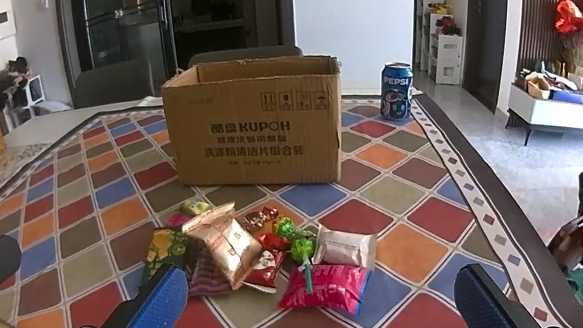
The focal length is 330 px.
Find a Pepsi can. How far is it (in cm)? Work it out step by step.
Pixel: (396, 91)
Opposite edges: (393, 120), (398, 61)
Apparent span = sqrt((398 - 393)^2 + (120 - 61)^2) = 59 px
Actual span: about 11.9 cm
Depth = focal length * actual span / apparent span = 330 * 11.9 / 59 = 66.6 cm
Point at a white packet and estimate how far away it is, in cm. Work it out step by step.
Pixel: (347, 246)
Opposite edges: (316, 243), (375, 251)
Apparent span = sqrt((375 - 316)^2 + (251 - 243)^2) = 60 px
Actual span: about 5.9 cm
Depth = focal length * actual span / apparent span = 330 * 5.9 / 60 = 32.5 cm
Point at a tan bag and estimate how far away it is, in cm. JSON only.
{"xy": [225, 242], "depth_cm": 29.0}
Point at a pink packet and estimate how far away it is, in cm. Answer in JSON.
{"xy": [323, 287], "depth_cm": 25.9}
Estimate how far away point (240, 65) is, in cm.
49.7
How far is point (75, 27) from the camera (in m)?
1.528
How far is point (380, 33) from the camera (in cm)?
150.4
